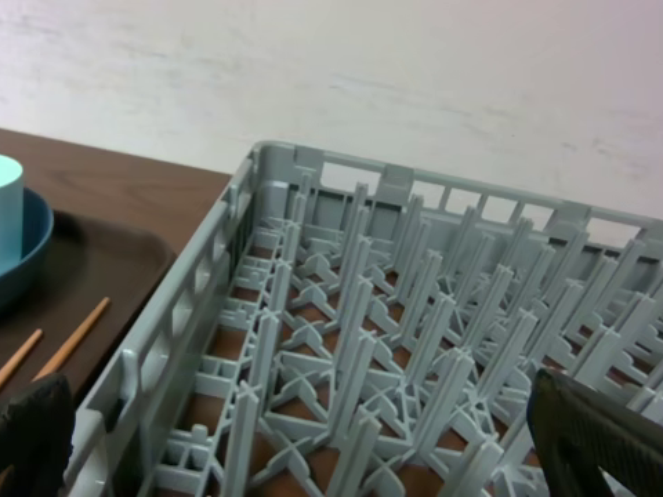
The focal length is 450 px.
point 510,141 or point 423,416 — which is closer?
point 423,416

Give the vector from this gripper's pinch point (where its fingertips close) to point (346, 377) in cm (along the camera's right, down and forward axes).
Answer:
(1.4, 3.8, 15.6)

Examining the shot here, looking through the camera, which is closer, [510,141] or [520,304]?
[520,304]

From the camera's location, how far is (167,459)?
23.8 centimetres

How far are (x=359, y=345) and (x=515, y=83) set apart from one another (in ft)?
1.470

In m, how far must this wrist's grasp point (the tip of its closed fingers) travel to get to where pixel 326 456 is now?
0.193

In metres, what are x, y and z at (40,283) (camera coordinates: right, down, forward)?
(-0.235, 0.029, 0.345)

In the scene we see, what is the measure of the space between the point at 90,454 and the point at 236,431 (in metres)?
0.061

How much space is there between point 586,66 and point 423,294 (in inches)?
15.15

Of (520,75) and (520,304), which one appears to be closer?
(520,304)

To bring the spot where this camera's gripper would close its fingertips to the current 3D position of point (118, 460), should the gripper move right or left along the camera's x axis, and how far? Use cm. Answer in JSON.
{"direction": "left", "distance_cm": 8.3}

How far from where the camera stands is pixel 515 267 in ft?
1.545

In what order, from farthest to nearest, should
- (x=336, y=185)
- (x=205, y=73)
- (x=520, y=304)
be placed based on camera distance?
(x=205, y=73) → (x=336, y=185) → (x=520, y=304)

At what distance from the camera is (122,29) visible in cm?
53.0

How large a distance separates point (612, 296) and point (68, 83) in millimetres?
683

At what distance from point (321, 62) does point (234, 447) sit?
18.38 inches

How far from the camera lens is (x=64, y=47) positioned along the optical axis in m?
0.541

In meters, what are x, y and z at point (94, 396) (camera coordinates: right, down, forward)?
(-0.089, 0.056, 0.163)

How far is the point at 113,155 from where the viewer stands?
590mm

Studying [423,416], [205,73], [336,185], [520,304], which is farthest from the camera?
[205,73]

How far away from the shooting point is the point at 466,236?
46.0 cm

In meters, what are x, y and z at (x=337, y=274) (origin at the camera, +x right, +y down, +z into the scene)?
(0.005, 0.025, 0.446)

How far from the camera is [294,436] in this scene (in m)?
0.272

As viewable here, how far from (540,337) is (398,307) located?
0.117 meters

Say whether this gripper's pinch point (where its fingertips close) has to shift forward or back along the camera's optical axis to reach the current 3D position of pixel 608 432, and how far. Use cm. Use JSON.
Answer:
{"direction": "back", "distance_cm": 2.3}

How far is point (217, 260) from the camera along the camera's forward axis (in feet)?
1.051

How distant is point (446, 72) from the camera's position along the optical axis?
54.5 cm
